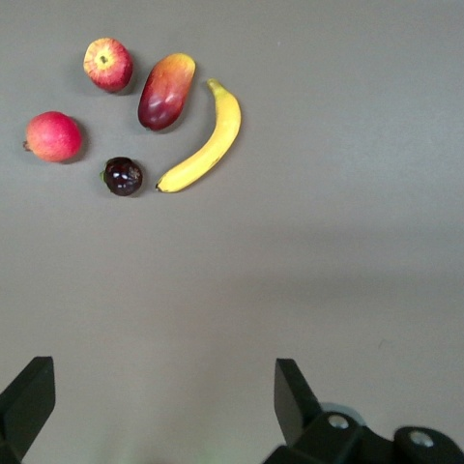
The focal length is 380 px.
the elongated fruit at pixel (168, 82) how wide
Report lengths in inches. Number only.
2.4
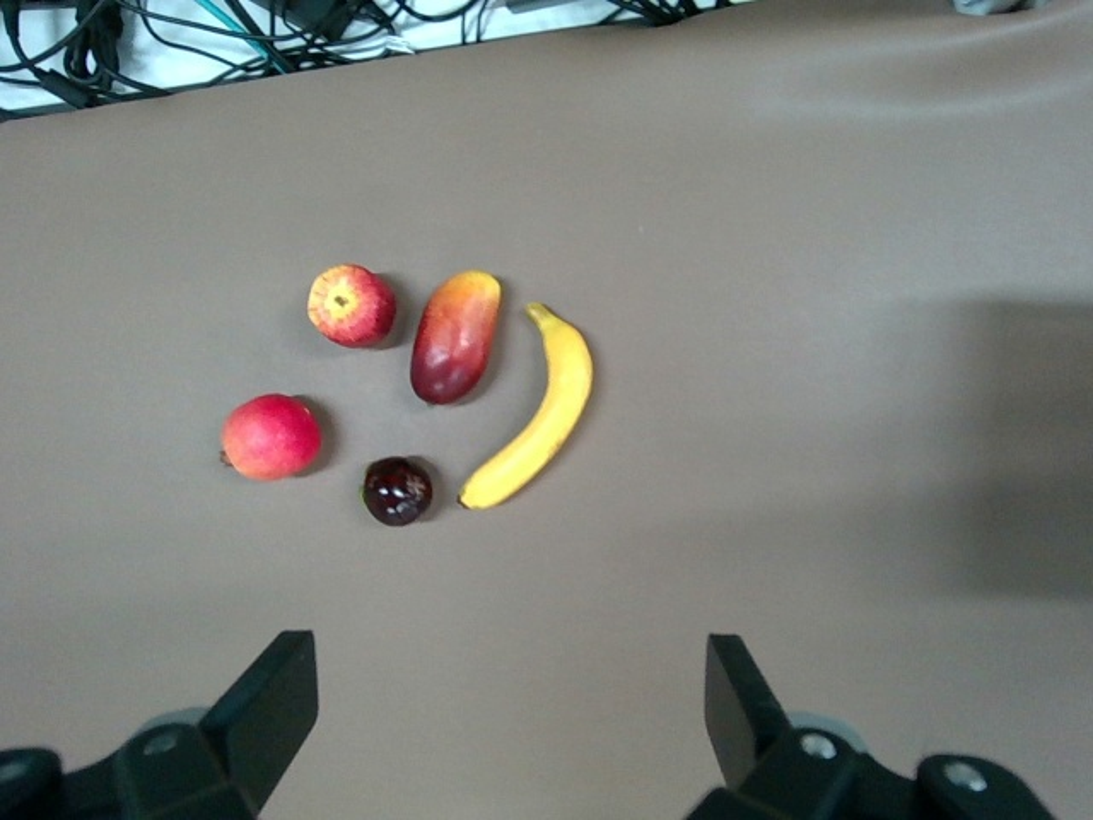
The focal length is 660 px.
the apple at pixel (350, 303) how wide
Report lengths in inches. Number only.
2.8
